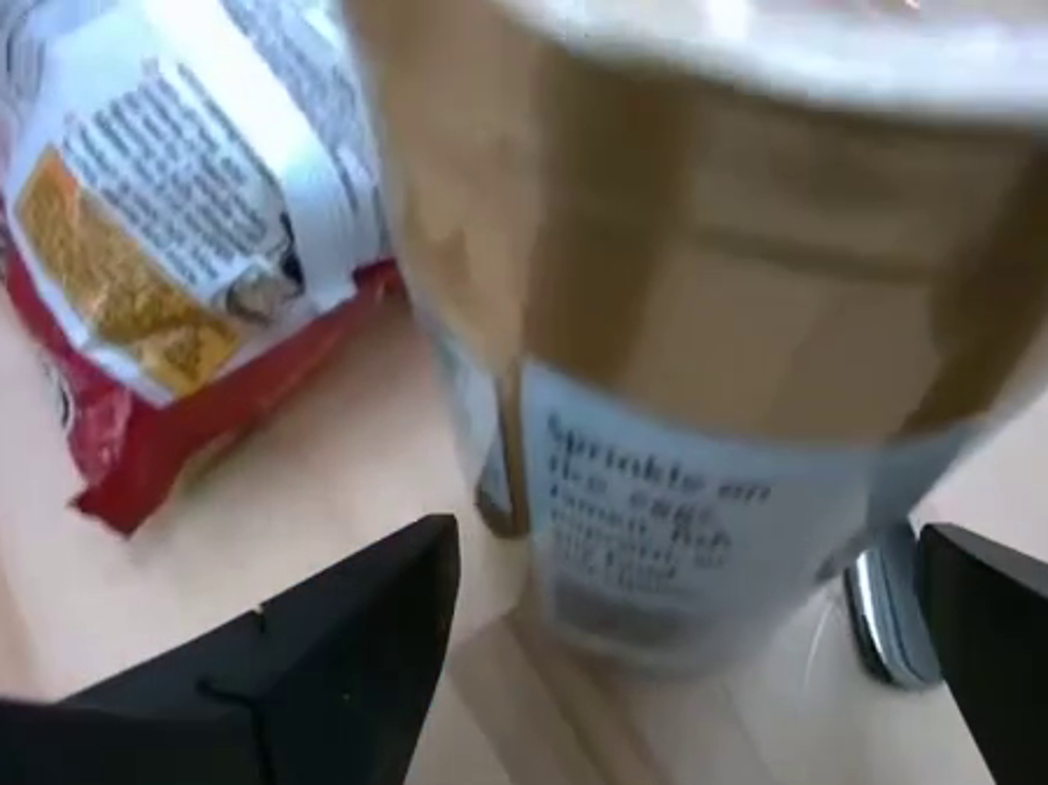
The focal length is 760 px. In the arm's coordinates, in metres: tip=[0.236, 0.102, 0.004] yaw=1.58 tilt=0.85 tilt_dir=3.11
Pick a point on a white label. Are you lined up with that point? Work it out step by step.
White label: at (692, 522)
Going straight down, the gripper lands at: (677, 597)
Error right in the picture ≈ -0.007 m
Error up in the picture ≈ -0.013 m (measured parallel to the ground, though from here the point appears above the landing spot)
Picture right, in the arm's axes = (cos(yaw), sin(yaw)) = (cos(1.58), sin(1.58)) = (-0.009, 1.000)
Picture up, in the arm's axes = (-sin(yaw), cos(yaw)) = (-1.000, -0.009)
Move = error right × picture right + error up × picture up = -0.007 × (-0.009, 1.000) + (-0.013) × (-1.000, -0.009) = (0.013, -0.007) m
New position = tip + move = (0.236, 0.102) + (0.013, -0.007) = (0.249, 0.095) m
Distance to move = √(0.013² + (-0.007)²) = 0.015 m
Lined up (within 0.02 m)? 0.015 < 0.02, so yes
